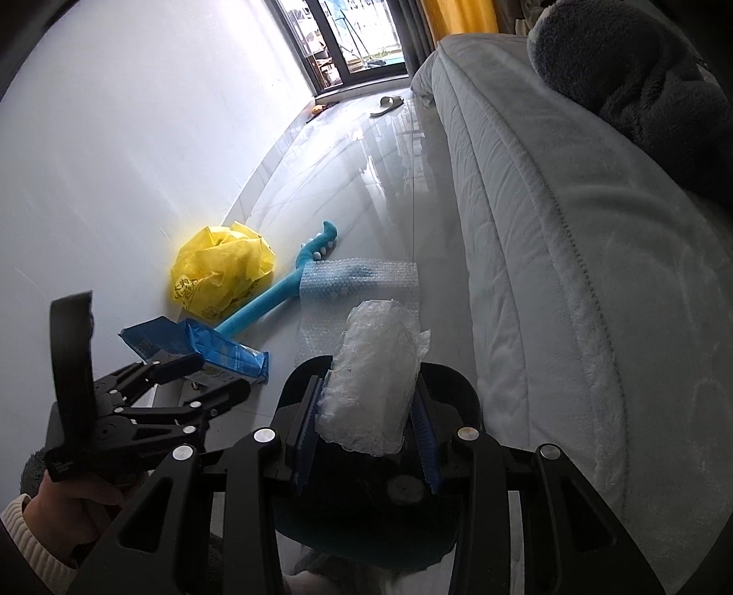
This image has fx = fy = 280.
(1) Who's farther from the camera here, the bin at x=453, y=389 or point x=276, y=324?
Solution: point x=276, y=324
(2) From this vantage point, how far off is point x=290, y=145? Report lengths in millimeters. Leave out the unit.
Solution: 1372
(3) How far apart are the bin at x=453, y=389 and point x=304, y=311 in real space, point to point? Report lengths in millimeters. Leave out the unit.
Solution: 519
